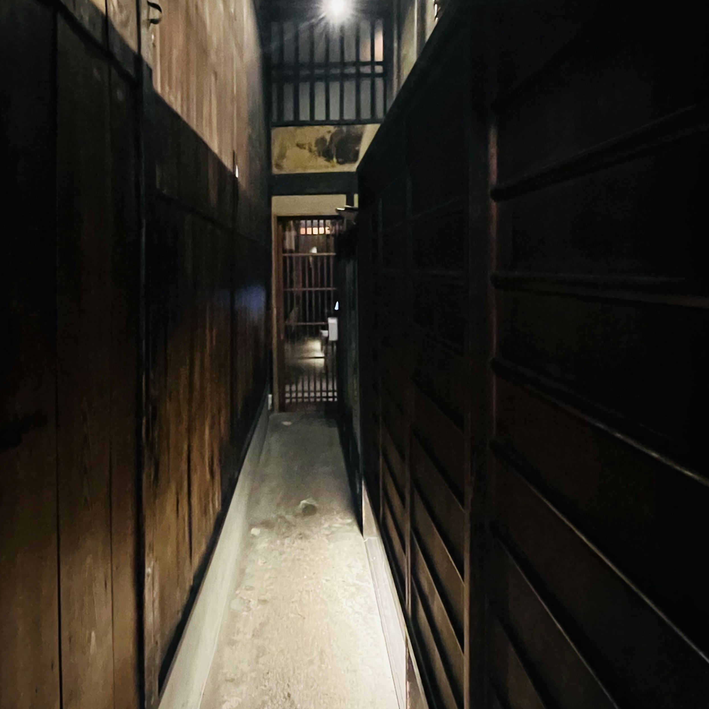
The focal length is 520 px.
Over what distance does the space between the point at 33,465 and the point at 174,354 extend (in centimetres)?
131

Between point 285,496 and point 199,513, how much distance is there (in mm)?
2739

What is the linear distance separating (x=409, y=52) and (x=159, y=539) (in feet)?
19.3

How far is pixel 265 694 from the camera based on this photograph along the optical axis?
306 centimetres

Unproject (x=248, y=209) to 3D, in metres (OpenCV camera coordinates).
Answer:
(-1.18, -1.62, 5.58)

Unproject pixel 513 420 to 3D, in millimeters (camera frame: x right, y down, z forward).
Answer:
(433, 175, 1516)

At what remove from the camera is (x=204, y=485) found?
10.2ft

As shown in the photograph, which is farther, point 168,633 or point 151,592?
point 168,633

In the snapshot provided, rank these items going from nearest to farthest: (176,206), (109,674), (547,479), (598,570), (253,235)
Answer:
(598,570), (547,479), (109,674), (176,206), (253,235)

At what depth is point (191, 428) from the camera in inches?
110

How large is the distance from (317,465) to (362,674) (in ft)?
11.1

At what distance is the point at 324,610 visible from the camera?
3804 millimetres

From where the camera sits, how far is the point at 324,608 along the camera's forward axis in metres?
3.83

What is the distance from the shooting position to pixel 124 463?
5.64ft

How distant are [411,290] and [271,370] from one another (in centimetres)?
624

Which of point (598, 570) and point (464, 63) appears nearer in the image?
point (598, 570)

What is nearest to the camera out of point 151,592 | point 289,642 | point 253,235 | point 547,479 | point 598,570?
point 598,570

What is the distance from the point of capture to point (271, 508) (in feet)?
17.6

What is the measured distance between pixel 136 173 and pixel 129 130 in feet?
0.47

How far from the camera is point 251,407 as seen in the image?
5.68 m

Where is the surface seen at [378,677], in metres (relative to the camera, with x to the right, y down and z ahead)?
(0.12, 1.84, 3.23)

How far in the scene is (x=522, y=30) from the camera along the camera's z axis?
131 cm

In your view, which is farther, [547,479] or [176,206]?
[176,206]
